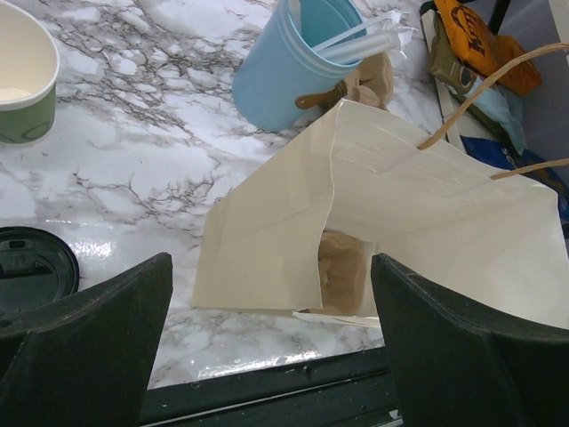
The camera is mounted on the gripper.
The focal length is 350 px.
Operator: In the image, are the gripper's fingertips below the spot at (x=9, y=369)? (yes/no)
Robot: No.
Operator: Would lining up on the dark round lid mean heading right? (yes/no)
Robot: No.
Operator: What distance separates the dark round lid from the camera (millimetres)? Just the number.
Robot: 316
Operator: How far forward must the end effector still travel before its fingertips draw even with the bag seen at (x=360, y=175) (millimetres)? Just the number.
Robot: 121
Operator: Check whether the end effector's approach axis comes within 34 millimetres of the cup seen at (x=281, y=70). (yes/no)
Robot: No.
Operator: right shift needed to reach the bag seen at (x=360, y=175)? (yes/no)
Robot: Yes.
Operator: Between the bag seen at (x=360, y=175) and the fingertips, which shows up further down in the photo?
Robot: The fingertips.
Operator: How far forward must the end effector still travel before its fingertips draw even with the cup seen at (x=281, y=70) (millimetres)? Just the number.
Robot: 285
